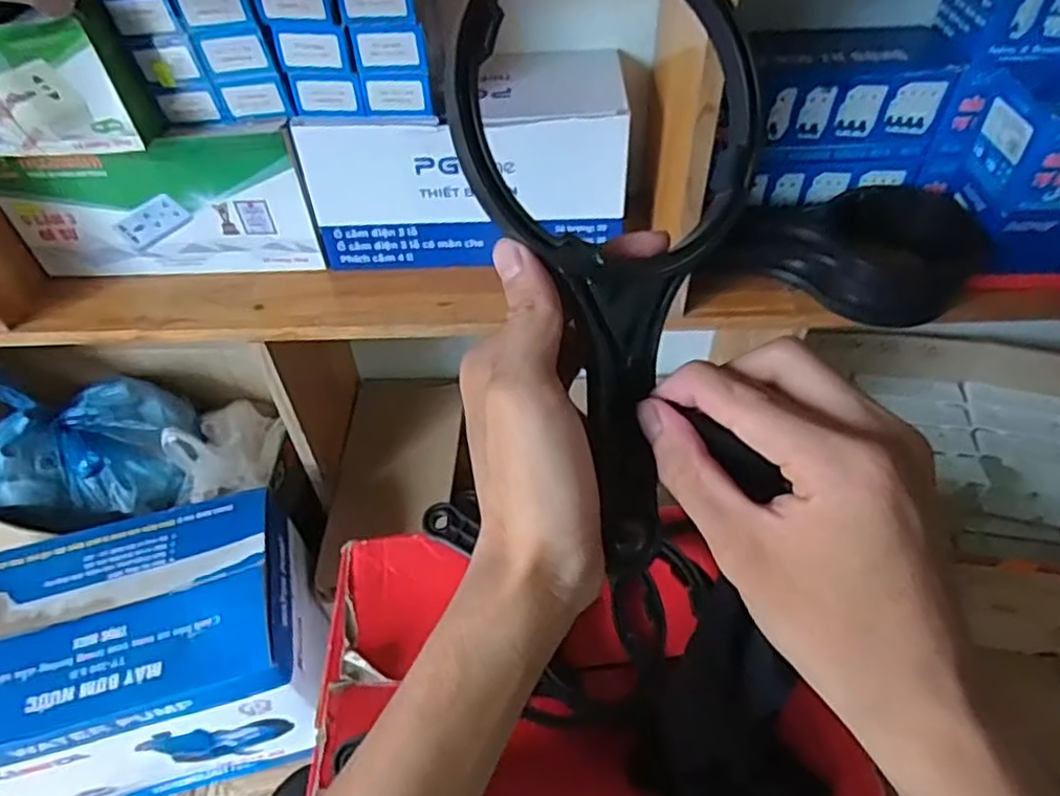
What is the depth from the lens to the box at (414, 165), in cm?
67.1
